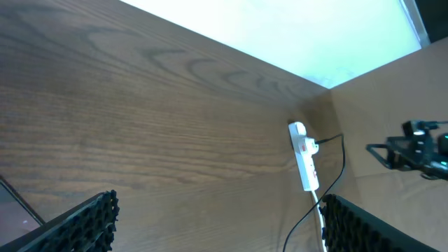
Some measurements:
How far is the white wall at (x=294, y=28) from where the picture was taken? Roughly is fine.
about 61 cm
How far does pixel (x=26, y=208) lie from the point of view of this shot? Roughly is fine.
about 26 cm
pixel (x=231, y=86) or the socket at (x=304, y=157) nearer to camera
pixel (x=231, y=86)
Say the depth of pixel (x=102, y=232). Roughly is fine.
about 8 cm
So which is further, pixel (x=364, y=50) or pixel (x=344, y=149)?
pixel (x=344, y=149)
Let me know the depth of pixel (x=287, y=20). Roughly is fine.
about 58 cm
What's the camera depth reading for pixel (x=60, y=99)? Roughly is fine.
about 31 cm
